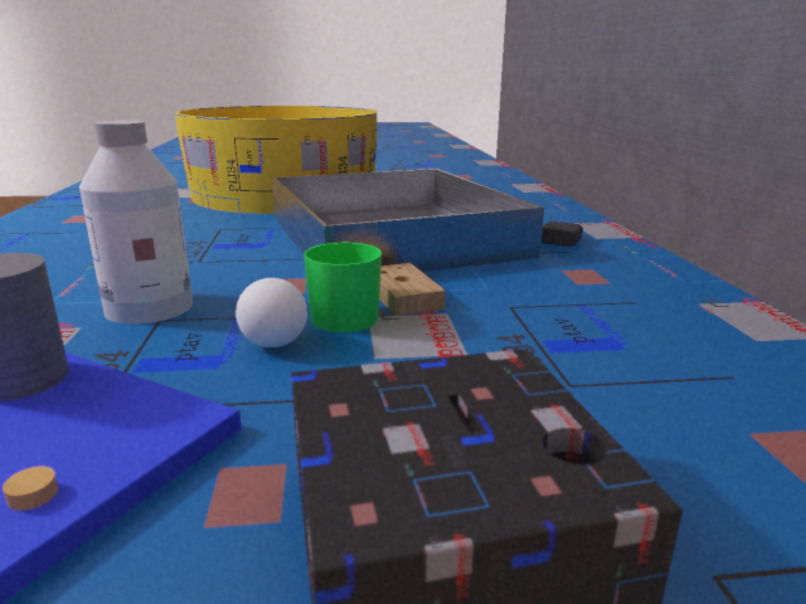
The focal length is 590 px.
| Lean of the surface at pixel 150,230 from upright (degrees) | 0 |
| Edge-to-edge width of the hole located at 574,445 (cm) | 2.0 |
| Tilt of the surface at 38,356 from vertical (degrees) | 0 |
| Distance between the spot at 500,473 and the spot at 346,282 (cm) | 21.5 |
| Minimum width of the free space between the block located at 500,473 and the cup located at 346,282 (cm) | 13.4 |
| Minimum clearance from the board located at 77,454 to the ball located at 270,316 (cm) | 6.1 |
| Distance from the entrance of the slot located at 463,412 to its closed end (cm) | 0.4 |
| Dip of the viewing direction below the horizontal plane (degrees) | 22 |
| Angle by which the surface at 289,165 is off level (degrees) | 86 |
